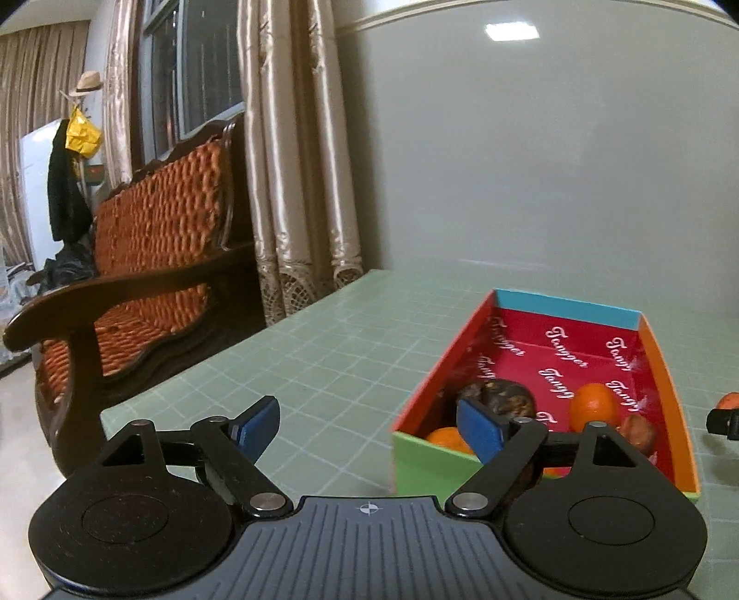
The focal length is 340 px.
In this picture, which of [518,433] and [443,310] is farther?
[443,310]

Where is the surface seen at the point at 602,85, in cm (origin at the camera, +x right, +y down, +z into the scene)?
(37.6, -37.4, 36.0)

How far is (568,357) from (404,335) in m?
0.187

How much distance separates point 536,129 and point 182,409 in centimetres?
62.9

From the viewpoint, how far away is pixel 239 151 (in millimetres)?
689

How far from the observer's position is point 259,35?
1.650 ft

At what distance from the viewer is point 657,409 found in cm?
17.8

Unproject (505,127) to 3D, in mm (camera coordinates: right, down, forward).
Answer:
(234, -326, 491)

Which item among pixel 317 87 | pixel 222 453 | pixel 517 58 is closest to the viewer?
pixel 222 453

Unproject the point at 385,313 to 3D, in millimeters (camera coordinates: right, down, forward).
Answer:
(23, -7, 466)

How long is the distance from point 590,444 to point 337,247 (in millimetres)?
643

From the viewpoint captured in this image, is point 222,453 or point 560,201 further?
point 560,201

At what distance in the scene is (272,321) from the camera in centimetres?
71.3

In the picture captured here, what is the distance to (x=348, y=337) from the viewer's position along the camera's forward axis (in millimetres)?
408

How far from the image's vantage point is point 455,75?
49.8 cm

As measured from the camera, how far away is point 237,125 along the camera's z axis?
0.665 metres

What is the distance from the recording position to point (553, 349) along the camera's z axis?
33.2 cm

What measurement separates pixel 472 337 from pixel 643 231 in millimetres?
405

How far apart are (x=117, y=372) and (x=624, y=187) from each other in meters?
0.985

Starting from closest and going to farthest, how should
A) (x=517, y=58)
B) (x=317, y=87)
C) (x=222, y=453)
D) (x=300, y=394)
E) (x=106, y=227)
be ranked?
(x=222, y=453) → (x=300, y=394) → (x=517, y=58) → (x=317, y=87) → (x=106, y=227)

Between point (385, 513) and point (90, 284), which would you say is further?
point (90, 284)

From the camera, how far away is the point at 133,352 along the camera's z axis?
29.15 inches

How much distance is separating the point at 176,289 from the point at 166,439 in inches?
23.61
